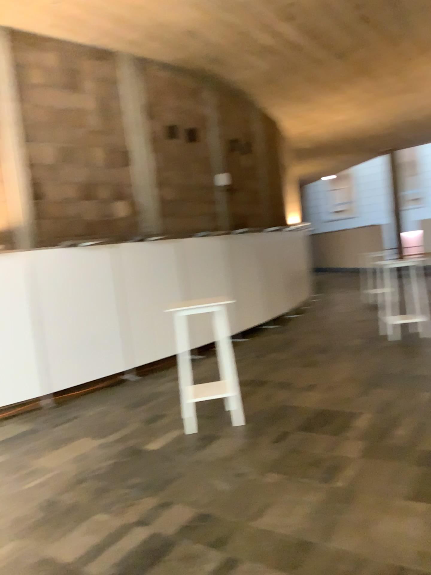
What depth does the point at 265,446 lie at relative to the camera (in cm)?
381

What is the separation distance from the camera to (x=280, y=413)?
4.48 metres

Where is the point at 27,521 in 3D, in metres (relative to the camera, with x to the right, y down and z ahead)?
(-1.24, 1.59, 3.13)

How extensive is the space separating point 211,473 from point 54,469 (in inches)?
53.5

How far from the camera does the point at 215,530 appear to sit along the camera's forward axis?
277 cm

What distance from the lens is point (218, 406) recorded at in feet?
16.1

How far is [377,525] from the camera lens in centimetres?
263

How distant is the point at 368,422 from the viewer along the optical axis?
405cm

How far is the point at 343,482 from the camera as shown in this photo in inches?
123

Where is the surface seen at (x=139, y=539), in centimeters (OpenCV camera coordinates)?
(-44, 151, 278)

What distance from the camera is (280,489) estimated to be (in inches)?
123

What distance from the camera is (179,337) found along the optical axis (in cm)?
423

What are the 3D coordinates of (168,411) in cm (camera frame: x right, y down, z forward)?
(-48, 136, 498)

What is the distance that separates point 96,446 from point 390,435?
2506 mm
